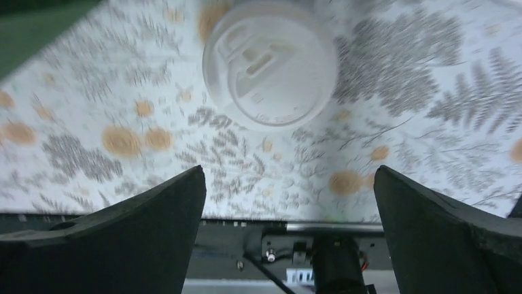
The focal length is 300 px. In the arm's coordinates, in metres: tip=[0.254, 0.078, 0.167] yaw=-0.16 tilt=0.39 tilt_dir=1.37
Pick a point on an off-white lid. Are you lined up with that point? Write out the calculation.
Off-white lid: at (270, 57)
Going straight down, the gripper lands at: (288, 119)
Offset right in the picture ≈ -0.011 m
Offset up in the picture ≈ 0.043 m
Picture right, in the arm's axes = (cos(yaw), sin(yaw)) = (cos(-0.16), sin(-0.16)) = (0.987, -0.159)
Picture up, in the arm's axes = (-sin(yaw), cos(yaw)) = (0.159, 0.987)
Move = offset right · picture right + offset up · picture up = -0.011 · (0.987, -0.159) + 0.043 · (0.159, 0.987) = (-0.004, 0.044) m
Goal = tip + move = (0.254, 0.078) + (-0.004, 0.044) = (0.250, 0.122) m
Length of the move = √((-0.004)² + 0.044²) = 0.044 m
Lined up (within 0.02 m)? 0.044 ≥ 0.02, so no
